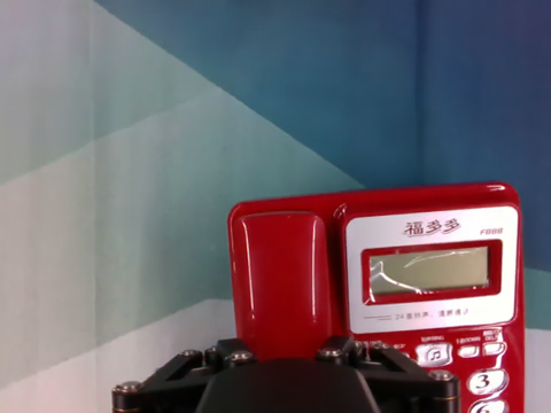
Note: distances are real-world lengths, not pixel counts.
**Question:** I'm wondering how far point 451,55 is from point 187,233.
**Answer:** Somewhere around 210 millimetres.

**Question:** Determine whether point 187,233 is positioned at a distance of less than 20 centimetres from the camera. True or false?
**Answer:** False.

